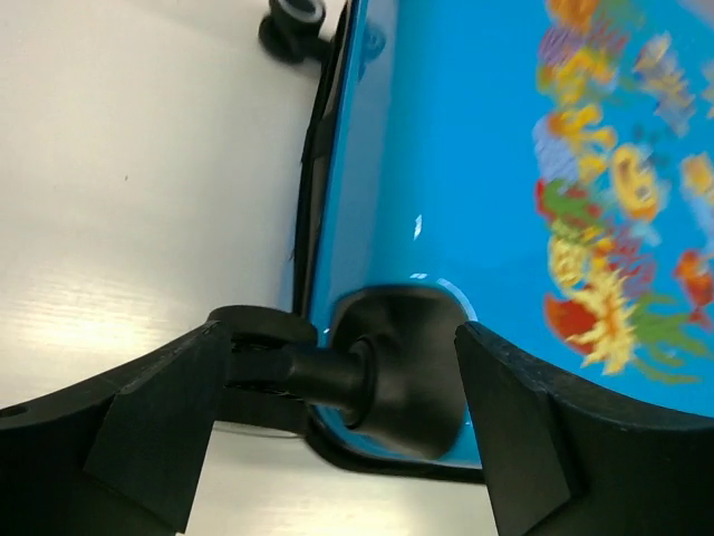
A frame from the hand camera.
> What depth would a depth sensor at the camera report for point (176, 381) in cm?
approx. 10.7 centimeters
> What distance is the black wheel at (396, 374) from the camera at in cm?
approx. 17.5 centimeters
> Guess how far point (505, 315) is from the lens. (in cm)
approx. 20.6 centimeters
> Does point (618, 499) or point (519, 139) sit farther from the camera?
point (519, 139)
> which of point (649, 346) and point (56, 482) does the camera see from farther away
point (649, 346)
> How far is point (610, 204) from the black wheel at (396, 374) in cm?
approx. 17.3 centimeters
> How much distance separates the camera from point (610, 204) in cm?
approx. 25.3 centimeters
